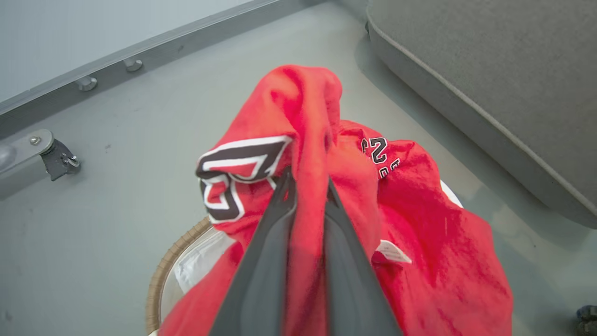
The surface at (503, 107): less than 9.3in from camera? Format: JSON
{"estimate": false}
Is distance camera to the surface at (155, 23) smaller than 30in? Format: JSON
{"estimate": true}
Need depth of the surface at (120, 17) from the camera. [inches] Format: JSON
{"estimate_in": 15.3}
